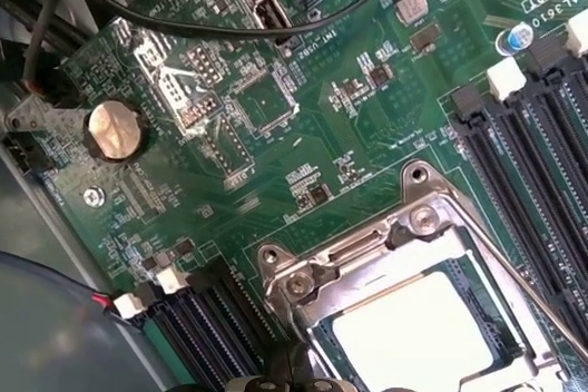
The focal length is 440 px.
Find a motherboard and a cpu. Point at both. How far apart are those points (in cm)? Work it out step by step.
Motherboard: at (264, 134), depth ≈ 14.7 cm
Cpu: at (419, 334), depth ≈ 14.6 cm
Offset in the image plane ≈ 8.5 cm
Depth offset = 14.7 - 14.6 = 0.1 cm
Straight-line distance = sqrt(offset in the image plane^2 + depth offset^2) = sqrt(8.5^2 + 0.1^2) = 8.5 cm
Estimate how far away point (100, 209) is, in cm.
16.8
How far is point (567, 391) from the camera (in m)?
0.148
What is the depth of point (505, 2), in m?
0.122
